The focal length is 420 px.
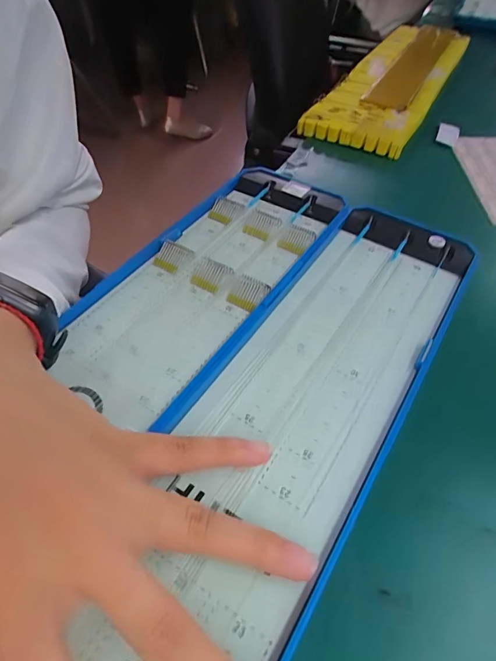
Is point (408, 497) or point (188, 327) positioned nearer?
point (188, 327)

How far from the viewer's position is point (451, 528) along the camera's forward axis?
469 mm

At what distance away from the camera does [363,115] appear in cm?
38.7

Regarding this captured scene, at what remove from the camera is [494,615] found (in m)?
0.441

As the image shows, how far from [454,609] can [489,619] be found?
0.110 ft

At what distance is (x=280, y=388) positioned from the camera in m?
0.204

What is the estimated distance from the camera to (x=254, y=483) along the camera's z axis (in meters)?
0.176

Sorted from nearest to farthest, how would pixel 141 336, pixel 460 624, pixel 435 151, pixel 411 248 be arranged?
pixel 141 336
pixel 411 248
pixel 435 151
pixel 460 624

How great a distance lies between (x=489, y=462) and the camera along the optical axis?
0.454 m

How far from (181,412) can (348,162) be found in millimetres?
278

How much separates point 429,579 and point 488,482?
12.7cm

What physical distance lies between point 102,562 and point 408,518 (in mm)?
448

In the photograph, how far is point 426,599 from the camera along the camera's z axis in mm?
463

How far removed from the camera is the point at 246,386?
0.670ft

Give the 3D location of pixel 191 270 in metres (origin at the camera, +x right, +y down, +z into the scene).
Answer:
(-0.034, -0.036, 0.254)

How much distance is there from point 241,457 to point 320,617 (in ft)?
1.378

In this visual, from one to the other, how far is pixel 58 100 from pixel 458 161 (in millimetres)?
319

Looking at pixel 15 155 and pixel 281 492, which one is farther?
pixel 15 155

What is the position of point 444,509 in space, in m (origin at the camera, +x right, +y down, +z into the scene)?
(0.221, 0.201, 0.473)

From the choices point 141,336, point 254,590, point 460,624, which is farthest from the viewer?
point 460,624

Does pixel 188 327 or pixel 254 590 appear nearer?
pixel 254 590

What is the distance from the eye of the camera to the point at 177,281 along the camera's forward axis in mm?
252

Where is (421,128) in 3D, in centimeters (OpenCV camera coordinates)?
(15.8, -18.4, 38.4)
